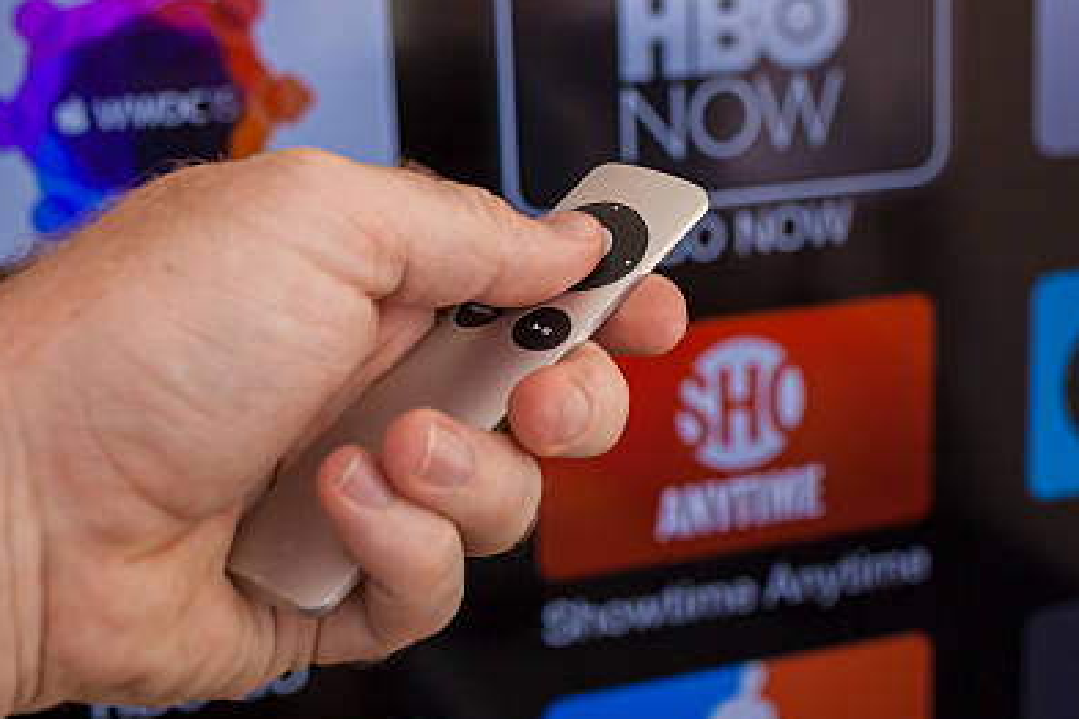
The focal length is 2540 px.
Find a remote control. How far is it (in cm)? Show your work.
Position in the image: (459, 377)
Edge pixels: (240, 580), (679, 179)
Span in the image = sqrt((679 - 240)^2 + (580 - 179)^2) = 595 px
Actual span ≈ 10.5 cm
Distance = focal length * actual span / span in the image = 2540 * 10.5 / 595 = 44.8 cm
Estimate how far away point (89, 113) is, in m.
0.51
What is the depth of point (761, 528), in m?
0.57
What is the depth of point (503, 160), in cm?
53.9
